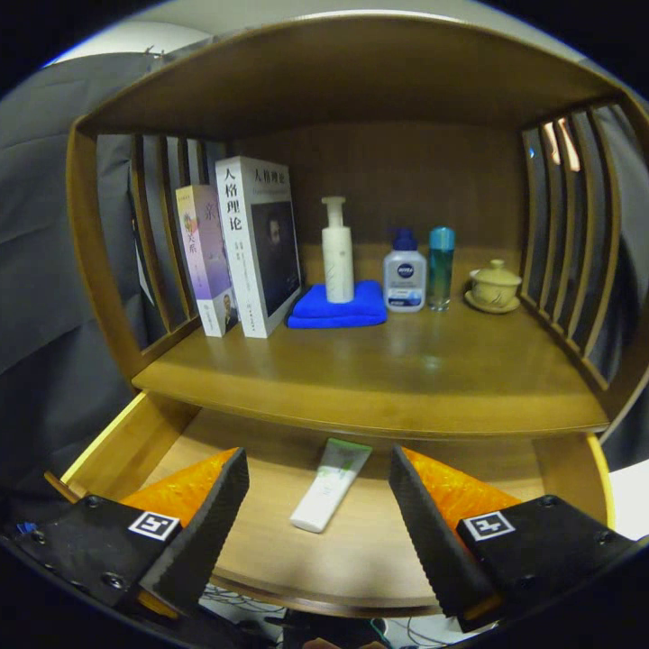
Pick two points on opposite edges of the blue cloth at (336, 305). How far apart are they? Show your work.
Actual span ≈ 12.8 cm
Endpoints: (292, 310), (383, 301)
Span in pixels = √((383 − 292)² + (310 − 301)²) = 91 px
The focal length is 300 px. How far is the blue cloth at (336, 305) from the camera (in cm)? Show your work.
Depth = focal length × actual span / span in pixels = 300 × 12.8 / 91 = 42.2 cm
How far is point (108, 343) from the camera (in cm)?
28.1
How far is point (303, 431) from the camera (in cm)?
37.2
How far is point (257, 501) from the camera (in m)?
0.270
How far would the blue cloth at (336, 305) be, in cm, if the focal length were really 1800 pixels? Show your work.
Depth = focal length × actual span / span in pixels = 1800 × 12.8 / 91 = 253.2 cm
